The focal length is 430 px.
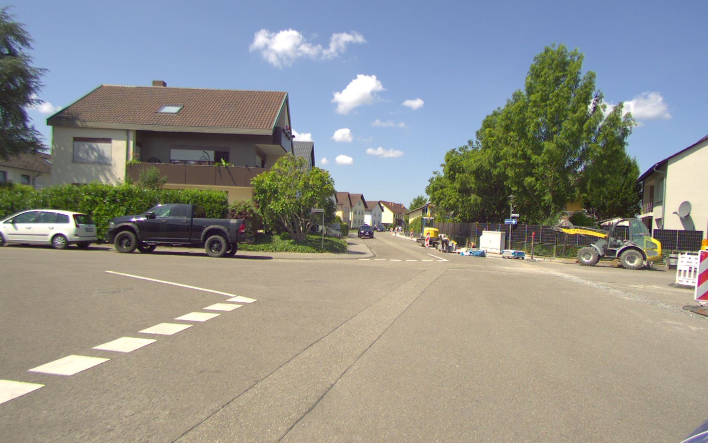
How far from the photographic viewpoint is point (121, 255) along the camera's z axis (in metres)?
14.8

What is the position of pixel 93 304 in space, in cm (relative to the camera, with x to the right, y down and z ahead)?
(-431, 132, 705)

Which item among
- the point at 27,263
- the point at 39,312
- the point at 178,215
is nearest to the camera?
the point at 39,312

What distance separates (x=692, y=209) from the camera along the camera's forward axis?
27097mm

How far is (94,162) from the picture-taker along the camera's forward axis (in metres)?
26.7

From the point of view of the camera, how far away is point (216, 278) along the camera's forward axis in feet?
33.0

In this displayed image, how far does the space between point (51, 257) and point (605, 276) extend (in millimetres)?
18373

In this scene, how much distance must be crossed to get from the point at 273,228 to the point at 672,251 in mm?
22749

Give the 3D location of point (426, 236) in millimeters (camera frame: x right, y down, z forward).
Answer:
(5617, 1148, 33734)

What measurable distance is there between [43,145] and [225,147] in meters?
13.3

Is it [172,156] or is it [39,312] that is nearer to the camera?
[39,312]

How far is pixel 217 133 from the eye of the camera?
2805 cm

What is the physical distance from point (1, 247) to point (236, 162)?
45.2 ft

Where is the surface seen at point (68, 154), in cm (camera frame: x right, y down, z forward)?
(-1780, -405, 2672)

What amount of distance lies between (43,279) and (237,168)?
57.1ft

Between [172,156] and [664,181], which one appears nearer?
[172,156]

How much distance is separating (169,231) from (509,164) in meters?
24.5

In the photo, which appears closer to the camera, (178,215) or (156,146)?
(178,215)

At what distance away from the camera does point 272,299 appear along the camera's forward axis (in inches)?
311

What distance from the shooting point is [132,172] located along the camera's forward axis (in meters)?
26.2

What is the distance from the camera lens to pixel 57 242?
58.0ft

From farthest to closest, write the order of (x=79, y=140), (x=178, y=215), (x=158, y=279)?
(x=79, y=140), (x=178, y=215), (x=158, y=279)

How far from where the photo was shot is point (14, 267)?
10879 millimetres
